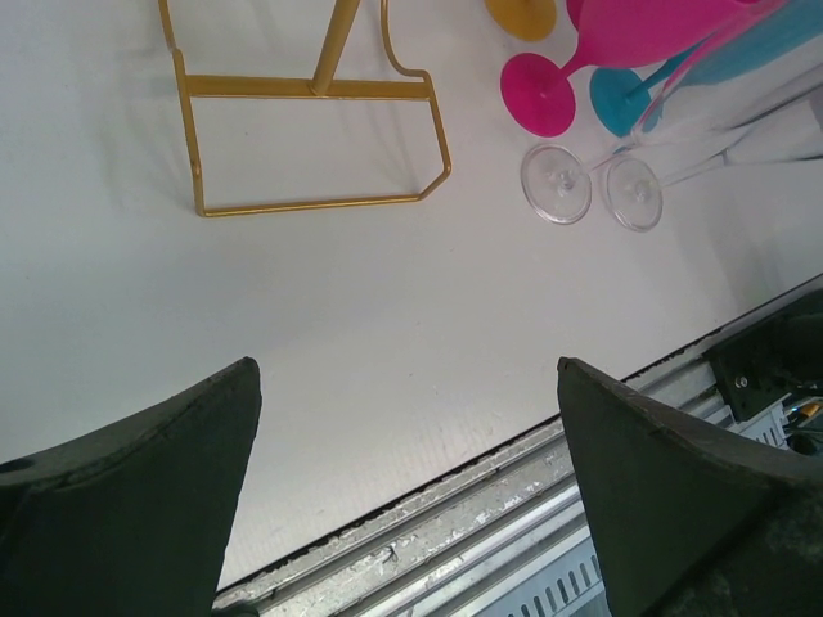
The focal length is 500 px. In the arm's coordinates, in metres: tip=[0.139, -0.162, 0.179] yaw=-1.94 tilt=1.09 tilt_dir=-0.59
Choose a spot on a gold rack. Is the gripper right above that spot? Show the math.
Gold rack: pixel (193, 86)
Going straight down, the gripper lands at: (303, 384)
Error right in the picture ≈ -0.072 m
Error up in the picture ≈ 0.155 m
Picture right, in the arm's axes = (cos(yaw), sin(yaw)) = (cos(-1.94), sin(-1.94)) = (-0.361, -0.933)
Picture up, in the arm's axes = (-sin(yaw), cos(yaw)) = (0.933, -0.361)
Move = error right × picture right + error up × picture up = -0.072 × (-0.361, -0.933) + 0.155 × (0.933, -0.361) = (0.171, 0.011) m
Target = tip + move = (0.139, -0.162) + (0.171, 0.011) = (0.310, -0.151) m
Length of the move = √(0.171² + 0.011²) = 0.171 m
Lined up (within 0.02 m)? 0.171 ≥ 0.02, so no
